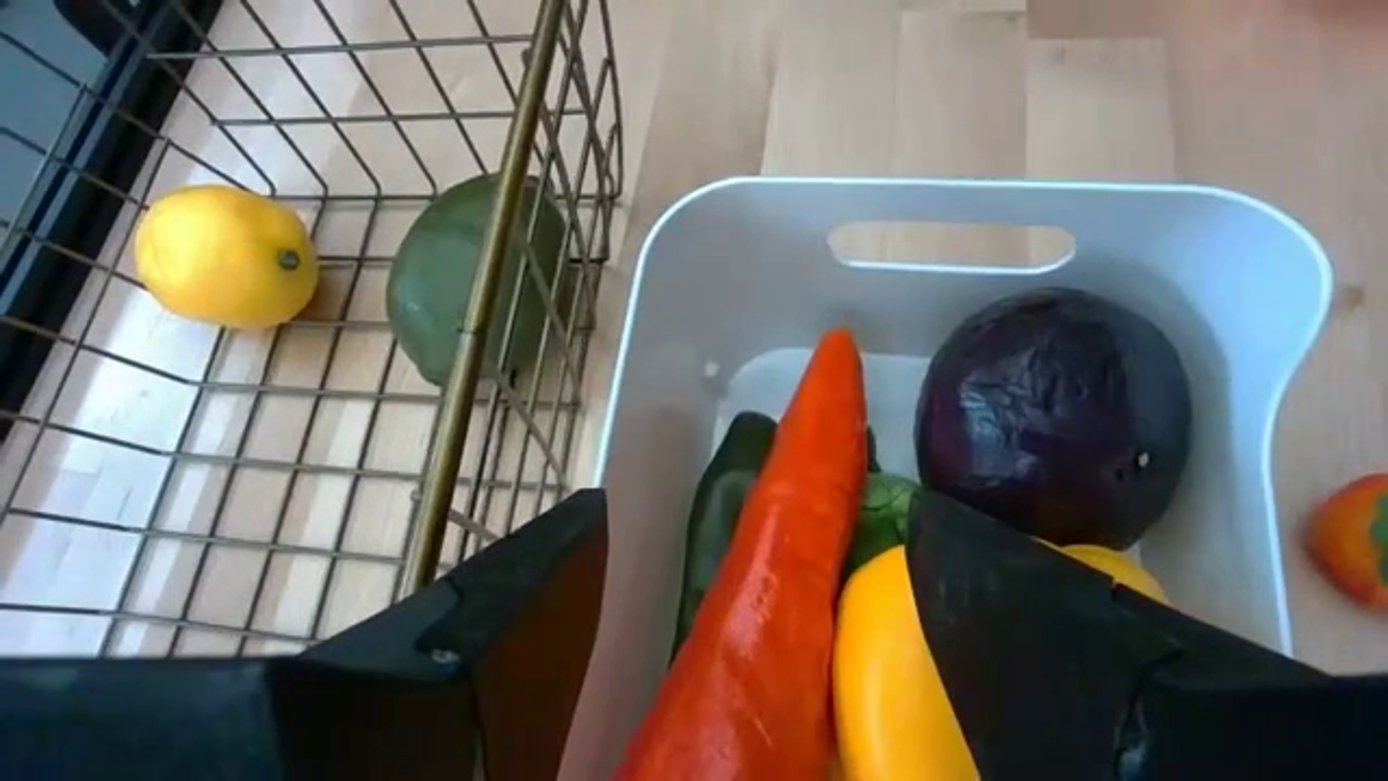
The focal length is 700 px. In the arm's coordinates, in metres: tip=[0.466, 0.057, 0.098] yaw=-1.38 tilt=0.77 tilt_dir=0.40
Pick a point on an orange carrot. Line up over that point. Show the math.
Orange carrot: pixel (784, 567)
Where the gripper would land: (789, 566)
Gap right in the picture: about -0.002 m
Gap up in the picture: about -0.001 m
Picture right, in the arm's axes = (cos(yaw), sin(yaw)) = (cos(-1.38), sin(-1.38)) = (0.190, -0.982)
Picture up, in the arm's axes = (-sin(yaw), cos(yaw)) = (0.982, 0.190)
Move = gap right * picture right + gap up * picture up = -0.002 * (0.190, -0.982) + (-0.001) * (0.982, 0.190) = (-0.001, 0.002) m
New position = tip + move = (0.466, 0.057) + (-0.001, 0.002) = (0.465, 0.059) m
Distance to move = sqrt((-0.001)^2 + 0.002^2) = 0.002 m
Lined up before the move (within 0.02 m)? 0.002 < 0.02, so yes
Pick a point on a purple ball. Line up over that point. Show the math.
Purple ball: pixel (1055, 413)
Where the gripper would land: (789, 566)
Gap right in the picture: about 0.058 m
Gap up in the picture: about 0.031 m
Picture right, in the arm's axes = (cos(yaw), sin(yaw)) = (cos(-1.38), sin(-1.38)) = (0.190, -0.982)
Picture up, in the arm's axes = (-sin(yaw), cos(yaw)) = (0.982, 0.190)
Move = gap right * picture right + gap up * picture up = 0.058 * (0.190, -0.982) + 0.031 * (0.982, 0.190) = (0.041, -0.051) m
New position = tip + move = (0.466, 0.057) + (0.041, -0.051) = (0.507, 0.006) m
Distance to move = sqrt(0.041^2 + (-0.051)^2) = 0.065 m
Lined up before the move (within 0.02 m)? 0.065 >= 0.02, so no
